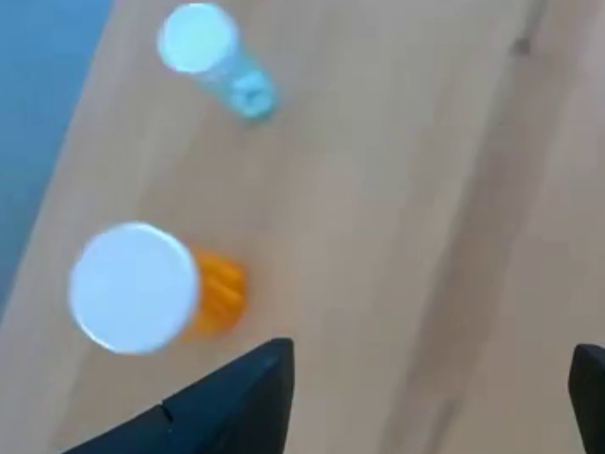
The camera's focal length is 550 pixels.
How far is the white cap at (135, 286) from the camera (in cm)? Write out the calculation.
True size ≈ 4.5 cm
Edges: (101, 345), (167, 234)
Apparent size = √((167 - 101)² + (345 - 234)²) = 129 px
Distance from the camera = focal length × true size / apparent size = 550 × 4.5 / 129 = 19.2 cm
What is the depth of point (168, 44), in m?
0.200
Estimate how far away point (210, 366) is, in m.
0.255
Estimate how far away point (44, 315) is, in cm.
26.6
